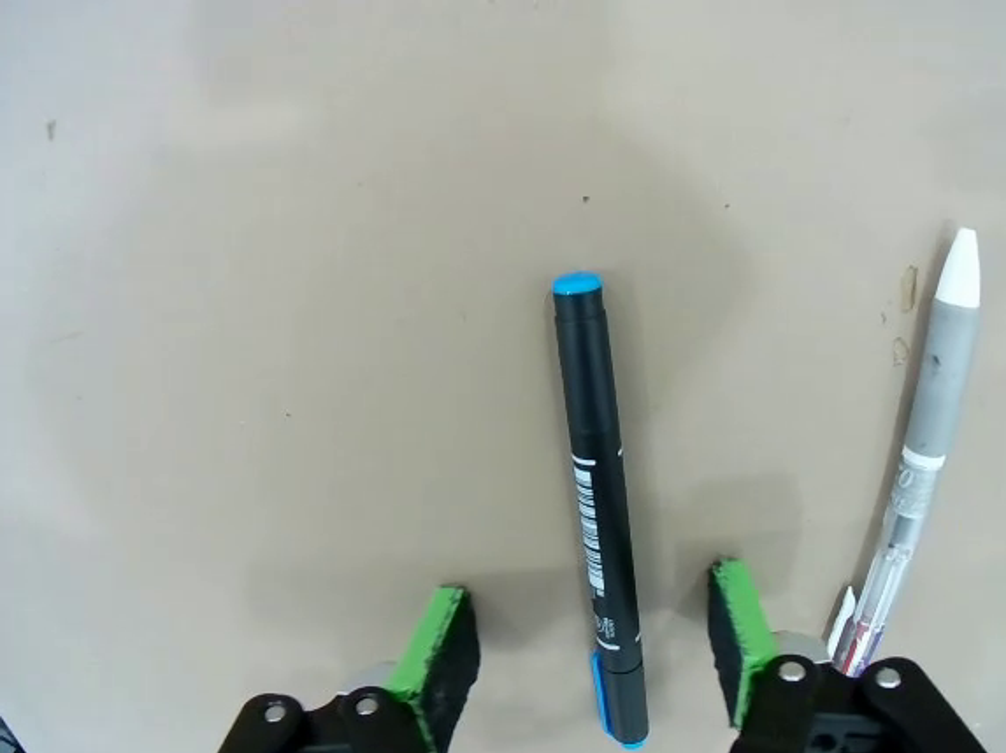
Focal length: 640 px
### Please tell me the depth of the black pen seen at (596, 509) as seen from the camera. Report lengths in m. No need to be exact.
Approx. 0.13 m.

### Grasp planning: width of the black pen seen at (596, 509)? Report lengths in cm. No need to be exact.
Approx. 1 cm.

